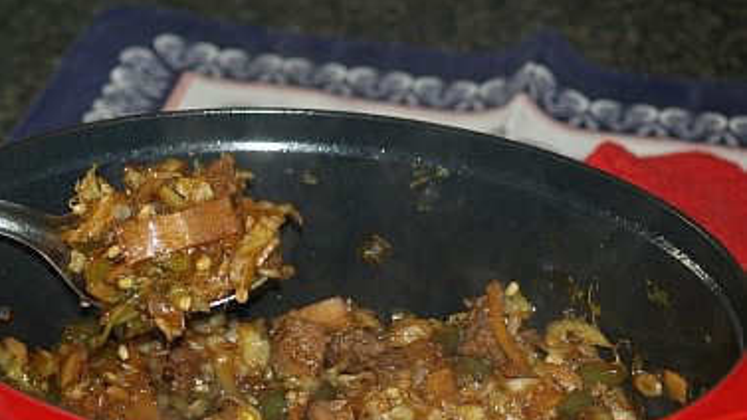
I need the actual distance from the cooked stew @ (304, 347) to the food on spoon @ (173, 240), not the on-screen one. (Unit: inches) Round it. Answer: 3
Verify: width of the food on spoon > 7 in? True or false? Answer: False
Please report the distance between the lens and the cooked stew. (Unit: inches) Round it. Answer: 32
